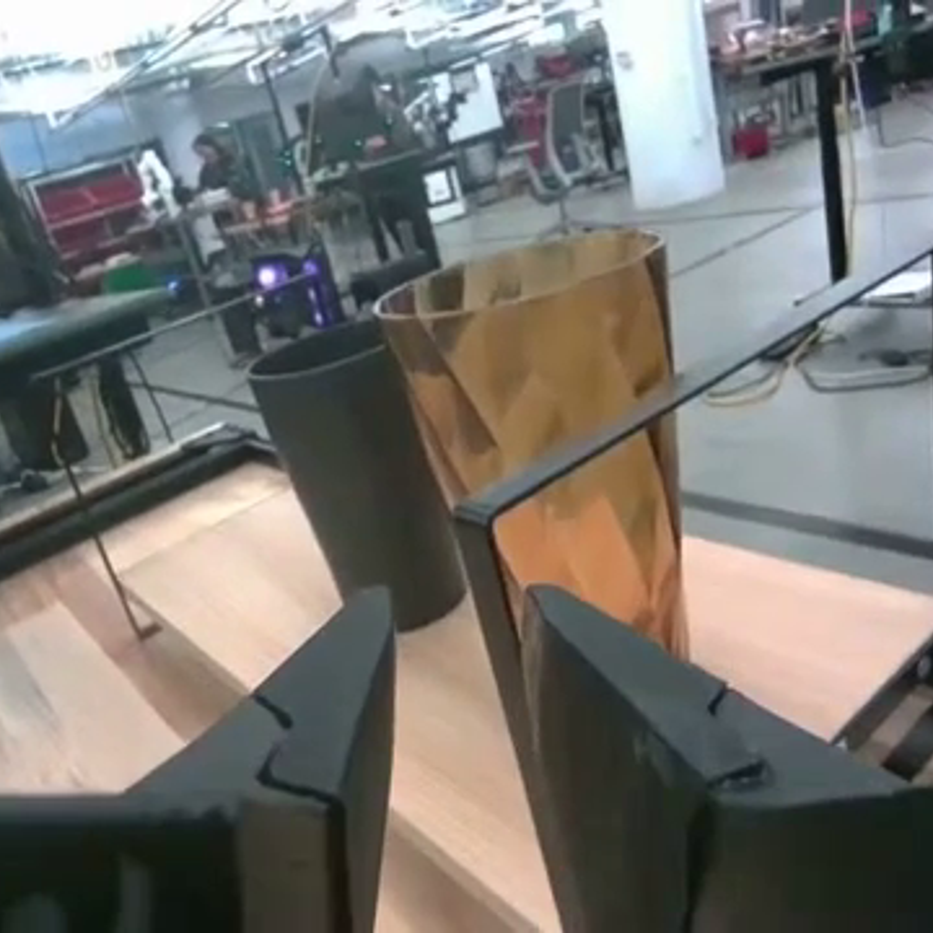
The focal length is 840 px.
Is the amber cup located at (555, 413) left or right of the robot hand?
right

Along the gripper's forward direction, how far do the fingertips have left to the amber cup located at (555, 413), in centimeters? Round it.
13 centimeters

